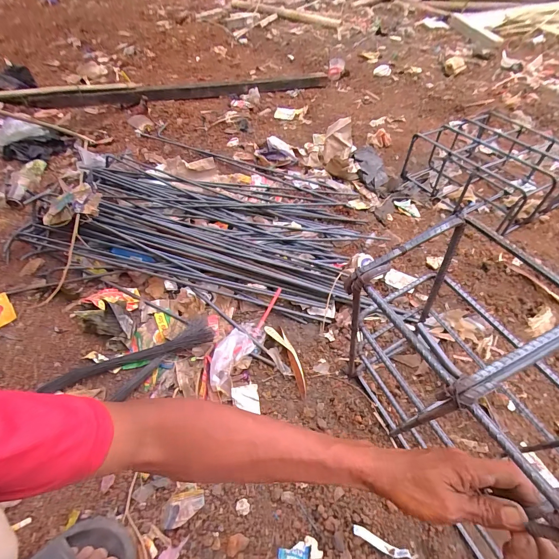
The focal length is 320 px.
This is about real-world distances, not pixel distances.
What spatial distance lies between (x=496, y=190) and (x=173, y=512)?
1.339m

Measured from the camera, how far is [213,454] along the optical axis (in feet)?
1.028

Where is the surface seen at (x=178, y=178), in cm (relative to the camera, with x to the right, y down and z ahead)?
(-33.4, -33.1, 106.8)

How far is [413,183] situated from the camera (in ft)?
3.631

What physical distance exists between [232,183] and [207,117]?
527 mm

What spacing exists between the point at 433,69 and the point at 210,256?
6.349ft

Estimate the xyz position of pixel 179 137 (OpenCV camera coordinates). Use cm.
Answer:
(-39.4, -56.1, 128.1)

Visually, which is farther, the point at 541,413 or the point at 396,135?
the point at 396,135

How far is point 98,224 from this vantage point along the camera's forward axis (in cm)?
86.7

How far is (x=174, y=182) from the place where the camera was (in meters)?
1.062

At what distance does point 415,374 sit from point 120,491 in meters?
0.575

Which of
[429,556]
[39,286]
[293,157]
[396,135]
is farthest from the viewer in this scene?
[396,135]

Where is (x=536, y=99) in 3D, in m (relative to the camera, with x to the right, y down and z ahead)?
(1.218, -0.853, 1.534)

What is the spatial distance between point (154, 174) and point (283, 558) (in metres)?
1.054

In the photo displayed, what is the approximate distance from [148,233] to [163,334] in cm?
31.3

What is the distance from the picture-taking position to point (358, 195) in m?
1.044

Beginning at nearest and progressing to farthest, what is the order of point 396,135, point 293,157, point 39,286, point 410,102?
point 39,286 < point 293,157 < point 396,135 < point 410,102

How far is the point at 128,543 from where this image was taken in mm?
466

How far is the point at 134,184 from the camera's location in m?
1.049

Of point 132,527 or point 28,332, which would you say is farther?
point 28,332

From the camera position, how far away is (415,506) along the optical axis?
0.954 ft

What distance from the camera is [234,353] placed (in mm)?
656
